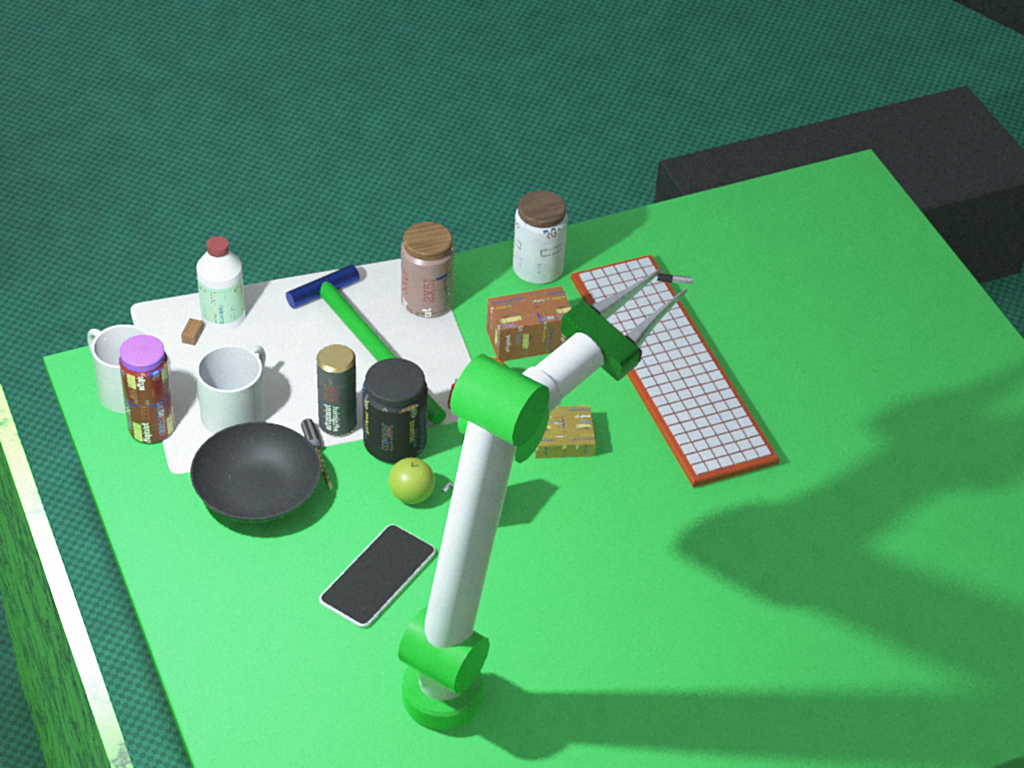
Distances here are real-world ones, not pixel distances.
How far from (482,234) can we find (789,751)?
73.66 inches

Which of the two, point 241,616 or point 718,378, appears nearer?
point 241,616

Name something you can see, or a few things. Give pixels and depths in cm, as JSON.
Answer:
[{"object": "jar", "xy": [540, 237], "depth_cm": 309.5}, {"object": "bowl", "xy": [255, 471], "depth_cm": 288.4}]

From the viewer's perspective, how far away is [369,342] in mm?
3035

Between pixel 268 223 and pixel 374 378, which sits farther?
pixel 268 223

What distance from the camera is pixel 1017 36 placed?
481.3cm

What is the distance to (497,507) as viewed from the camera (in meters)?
2.438

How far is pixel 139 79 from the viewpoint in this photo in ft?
15.021

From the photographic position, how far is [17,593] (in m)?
2.937

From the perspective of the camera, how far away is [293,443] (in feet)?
9.476

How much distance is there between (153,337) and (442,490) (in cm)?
43.5

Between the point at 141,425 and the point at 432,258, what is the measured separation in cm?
47.1

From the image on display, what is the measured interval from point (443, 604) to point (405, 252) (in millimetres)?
695

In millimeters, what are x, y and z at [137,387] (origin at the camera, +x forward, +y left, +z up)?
(2832, 495, -5)

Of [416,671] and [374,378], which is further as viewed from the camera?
[374,378]

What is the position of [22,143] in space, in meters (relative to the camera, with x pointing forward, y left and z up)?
(4.419, 1.008, 0.495)

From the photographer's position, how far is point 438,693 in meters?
2.594

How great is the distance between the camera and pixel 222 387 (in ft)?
9.760
